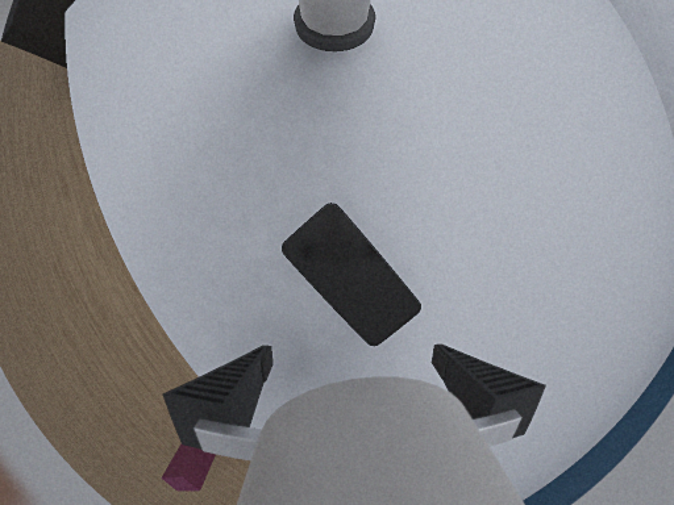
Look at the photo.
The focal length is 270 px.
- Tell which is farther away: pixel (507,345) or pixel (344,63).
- Pixel (507,345) is the farther one.
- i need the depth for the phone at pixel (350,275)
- Depth: 266 mm.
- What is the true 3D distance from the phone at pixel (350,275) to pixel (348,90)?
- roughly 193 mm
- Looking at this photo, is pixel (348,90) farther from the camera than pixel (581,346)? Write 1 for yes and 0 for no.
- 0
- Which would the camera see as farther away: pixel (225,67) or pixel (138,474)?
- The more distant is pixel (138,474).
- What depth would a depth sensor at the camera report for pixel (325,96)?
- I'd say 243 mm.
